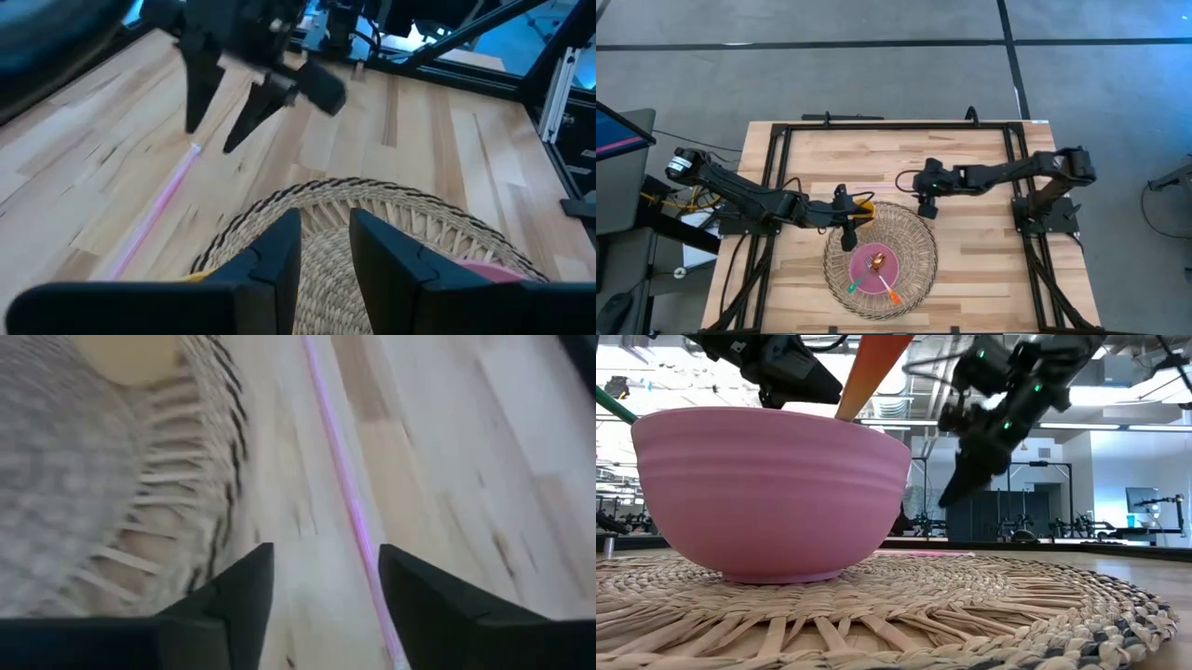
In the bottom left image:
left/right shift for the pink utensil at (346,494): Right 2.1 centimeters
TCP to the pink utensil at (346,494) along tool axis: 9.0 centimeters
